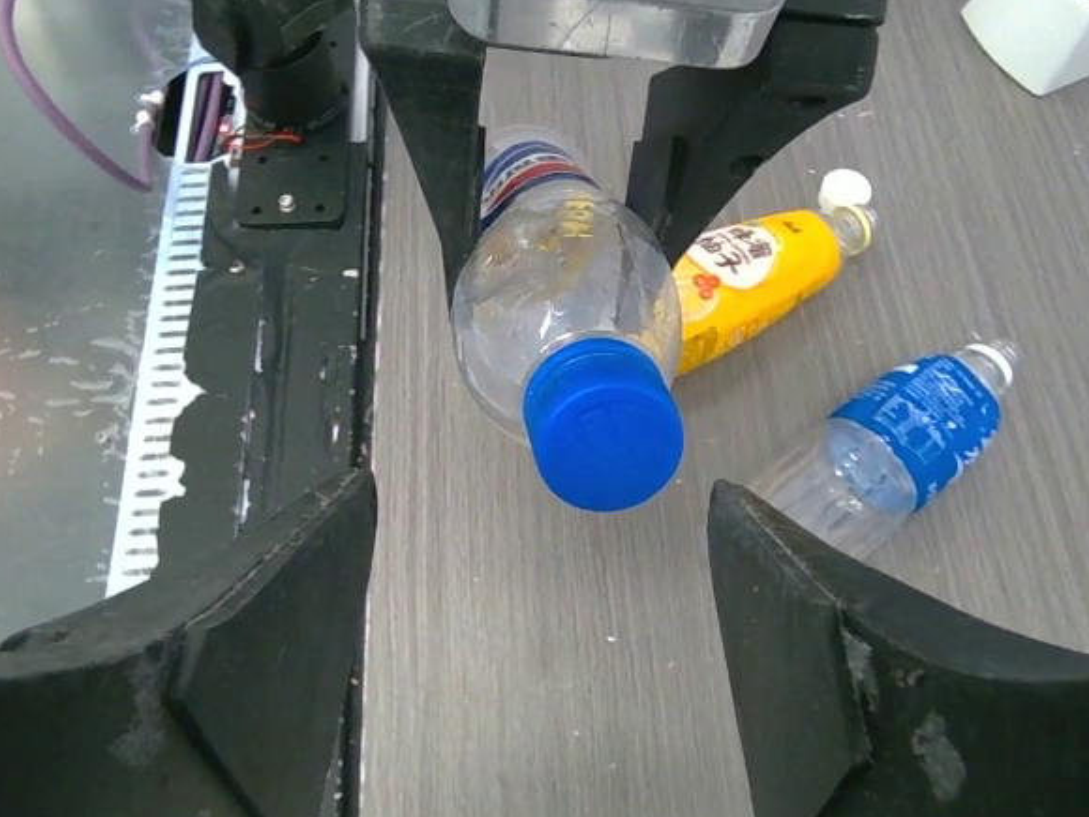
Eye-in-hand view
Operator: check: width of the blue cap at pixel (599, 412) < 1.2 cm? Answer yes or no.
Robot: no
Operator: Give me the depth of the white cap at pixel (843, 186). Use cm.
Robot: Approximately 51.9 cm.
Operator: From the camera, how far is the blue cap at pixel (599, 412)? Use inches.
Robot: About 6.2 in.
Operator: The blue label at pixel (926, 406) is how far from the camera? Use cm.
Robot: It's roughly 41.5 cm from the lens.
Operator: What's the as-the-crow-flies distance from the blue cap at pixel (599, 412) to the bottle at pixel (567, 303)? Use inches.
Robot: I get 1.3 in.
